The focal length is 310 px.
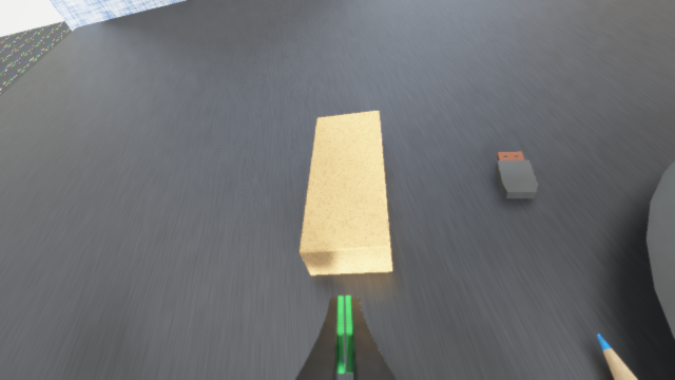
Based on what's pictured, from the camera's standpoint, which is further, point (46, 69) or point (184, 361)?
point (46, 69)

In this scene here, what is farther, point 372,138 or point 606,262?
point 372,138

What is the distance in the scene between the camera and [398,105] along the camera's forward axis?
0.262m

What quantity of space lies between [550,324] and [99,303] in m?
0.238

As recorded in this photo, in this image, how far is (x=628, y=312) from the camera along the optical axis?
0.445ft

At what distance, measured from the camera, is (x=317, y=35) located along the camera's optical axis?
0.381 m

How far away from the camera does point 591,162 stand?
19.1 centimetres

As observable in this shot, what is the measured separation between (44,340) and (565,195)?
0.996ft

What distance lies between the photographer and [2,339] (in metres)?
0.181

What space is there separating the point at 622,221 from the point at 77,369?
29.1 centimetres

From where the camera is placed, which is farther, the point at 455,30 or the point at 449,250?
the point at 455,30

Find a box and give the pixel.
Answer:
(346,198)

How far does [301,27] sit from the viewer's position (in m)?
0.405

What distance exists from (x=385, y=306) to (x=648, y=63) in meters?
0.277

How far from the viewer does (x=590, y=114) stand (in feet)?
0.711

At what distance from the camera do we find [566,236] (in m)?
0.163

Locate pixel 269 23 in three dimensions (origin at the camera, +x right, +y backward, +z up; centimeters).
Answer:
(-9.4, -43.4, 22.9)

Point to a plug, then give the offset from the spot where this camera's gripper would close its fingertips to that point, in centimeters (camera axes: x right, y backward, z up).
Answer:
(515, 175), offset (10.1, -5.2, 6.0)

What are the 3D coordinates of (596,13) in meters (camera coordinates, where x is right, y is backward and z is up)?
(0.249, -0.303, 0.170)
